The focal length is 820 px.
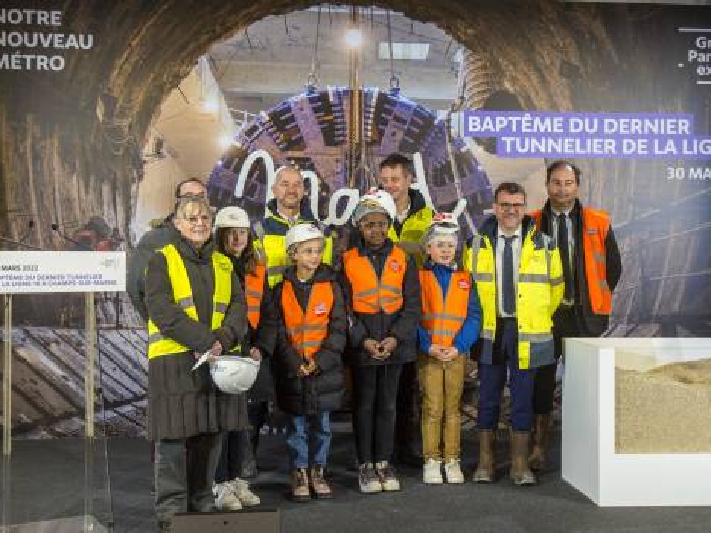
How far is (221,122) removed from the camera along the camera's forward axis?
5.52 m

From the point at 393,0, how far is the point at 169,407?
138 inches

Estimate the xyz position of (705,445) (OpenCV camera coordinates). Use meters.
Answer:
(1.61, 0.82, 3.79)

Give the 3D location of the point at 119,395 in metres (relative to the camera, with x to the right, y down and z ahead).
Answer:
(-1.57, 0.86, 5.47)

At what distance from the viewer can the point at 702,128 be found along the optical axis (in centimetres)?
572

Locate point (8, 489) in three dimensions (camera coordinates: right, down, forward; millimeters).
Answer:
(-1323, 850, 3134)

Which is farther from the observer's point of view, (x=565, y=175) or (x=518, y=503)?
(x=565, y=175)

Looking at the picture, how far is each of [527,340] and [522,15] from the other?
2.56m

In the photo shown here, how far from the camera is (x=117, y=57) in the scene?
17.8 feet

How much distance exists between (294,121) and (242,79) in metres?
0.45

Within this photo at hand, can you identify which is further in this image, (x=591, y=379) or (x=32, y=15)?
(x=32, y=15)

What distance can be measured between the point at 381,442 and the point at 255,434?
68 centimetres

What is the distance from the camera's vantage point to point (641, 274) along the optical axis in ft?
18.6

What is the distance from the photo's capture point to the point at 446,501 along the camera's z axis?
3.88m

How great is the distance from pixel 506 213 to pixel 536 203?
1.34 m

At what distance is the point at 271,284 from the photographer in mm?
4425

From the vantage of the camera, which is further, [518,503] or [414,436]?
[414,436]

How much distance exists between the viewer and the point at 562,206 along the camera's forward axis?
15.6 feet

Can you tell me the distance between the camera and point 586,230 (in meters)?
4.75

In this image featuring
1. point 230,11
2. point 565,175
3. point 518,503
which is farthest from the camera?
point 230,11

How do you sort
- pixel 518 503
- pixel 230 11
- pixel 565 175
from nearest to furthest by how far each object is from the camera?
pixel 518 503 < pixel 565 175 < pixel 230 11

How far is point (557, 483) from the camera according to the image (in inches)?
167

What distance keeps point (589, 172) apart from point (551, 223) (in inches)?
44.0
